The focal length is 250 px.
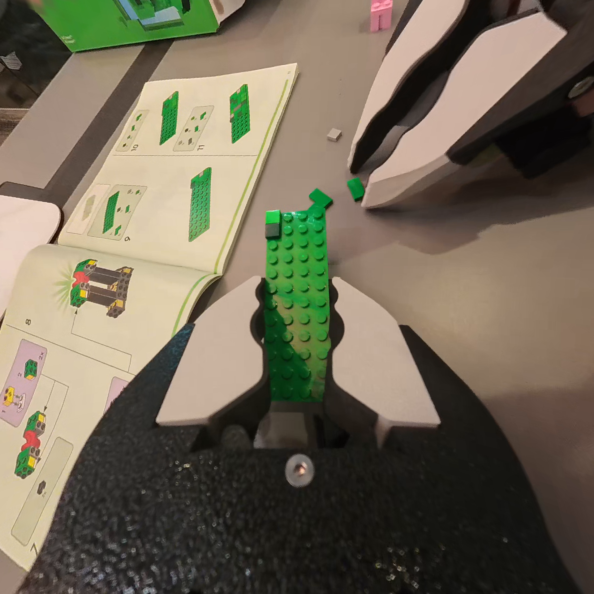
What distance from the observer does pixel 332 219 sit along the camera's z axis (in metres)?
0.165

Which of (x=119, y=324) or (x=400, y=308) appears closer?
(x=400, y=308)

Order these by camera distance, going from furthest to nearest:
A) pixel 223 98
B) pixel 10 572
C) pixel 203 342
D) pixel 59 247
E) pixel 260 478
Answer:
pixel 223 98 > pixel 59 247 > pixel 10 572 > pixel 203 342 > pixel 260 478

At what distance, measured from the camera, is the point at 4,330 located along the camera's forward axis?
0.199 m

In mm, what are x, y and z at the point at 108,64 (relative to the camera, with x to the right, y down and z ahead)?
(-241, -298, 319)

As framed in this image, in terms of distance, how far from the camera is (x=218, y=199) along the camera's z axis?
0.631 ft

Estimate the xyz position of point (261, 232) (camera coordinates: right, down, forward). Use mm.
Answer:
(-25, -46, 177)

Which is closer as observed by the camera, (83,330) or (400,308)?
(400,308)

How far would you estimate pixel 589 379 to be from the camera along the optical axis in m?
0.107

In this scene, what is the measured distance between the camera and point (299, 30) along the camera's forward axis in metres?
0.240

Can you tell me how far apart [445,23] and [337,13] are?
0.198 m

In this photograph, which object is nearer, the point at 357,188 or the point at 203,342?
the point at 203,342

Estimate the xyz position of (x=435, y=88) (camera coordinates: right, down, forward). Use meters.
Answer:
(0.074, -0.111, 0.133)

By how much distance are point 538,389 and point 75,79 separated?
1.849ft

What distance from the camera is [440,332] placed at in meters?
0.128

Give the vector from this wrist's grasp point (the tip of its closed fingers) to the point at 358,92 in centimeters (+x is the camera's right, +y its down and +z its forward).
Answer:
(4.8, -15.1, 5.0)

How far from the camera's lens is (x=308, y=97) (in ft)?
0.680

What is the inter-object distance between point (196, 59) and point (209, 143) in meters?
0.136

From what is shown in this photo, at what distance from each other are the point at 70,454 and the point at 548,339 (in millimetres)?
274

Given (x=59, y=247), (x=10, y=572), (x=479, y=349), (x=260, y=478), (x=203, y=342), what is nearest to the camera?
(x=260, y=478)

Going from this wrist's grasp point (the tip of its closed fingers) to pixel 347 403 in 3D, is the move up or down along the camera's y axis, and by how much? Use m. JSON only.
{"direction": "down", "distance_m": 0.038}

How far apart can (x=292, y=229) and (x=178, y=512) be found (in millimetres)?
118

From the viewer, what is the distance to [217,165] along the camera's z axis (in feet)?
0.675

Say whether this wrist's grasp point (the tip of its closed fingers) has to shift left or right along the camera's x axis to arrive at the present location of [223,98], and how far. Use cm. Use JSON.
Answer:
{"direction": "left", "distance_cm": 6.8}

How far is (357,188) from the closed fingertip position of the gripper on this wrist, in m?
0.077

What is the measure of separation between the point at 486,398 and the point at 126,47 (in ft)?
1.715

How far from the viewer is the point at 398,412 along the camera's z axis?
6.4 cm
